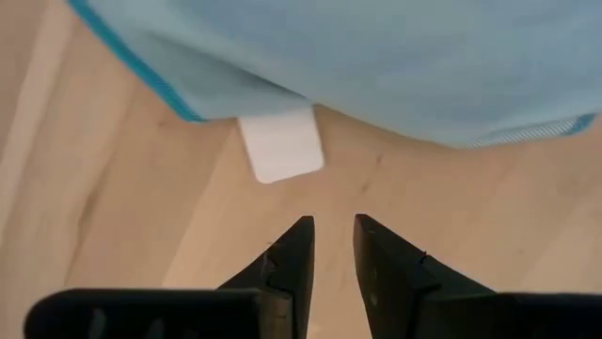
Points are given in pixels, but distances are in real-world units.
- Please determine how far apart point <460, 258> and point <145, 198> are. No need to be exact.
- Close to 7 in.
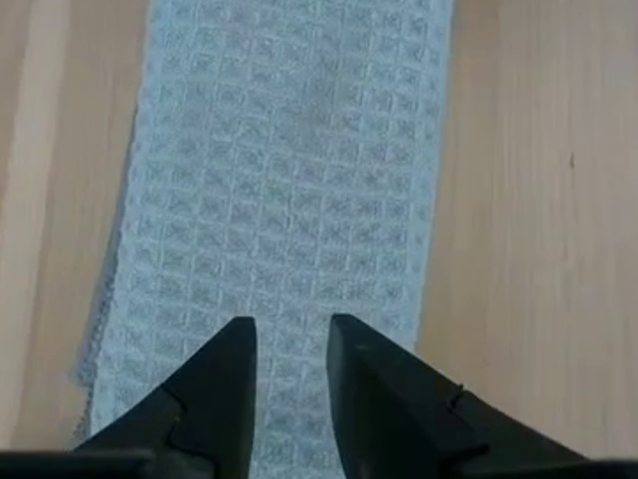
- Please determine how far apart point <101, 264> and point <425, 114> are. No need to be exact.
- Close to 4 in.
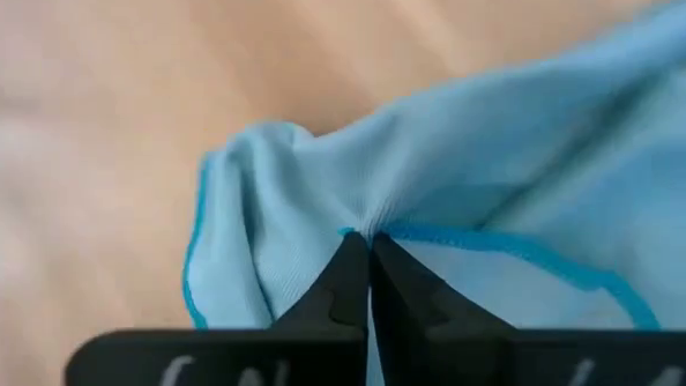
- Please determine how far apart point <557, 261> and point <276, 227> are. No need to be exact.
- Close to 4 in.
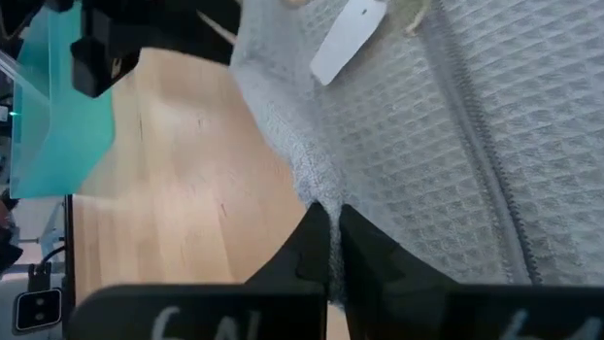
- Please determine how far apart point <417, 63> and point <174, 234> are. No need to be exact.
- Close to 10 in.
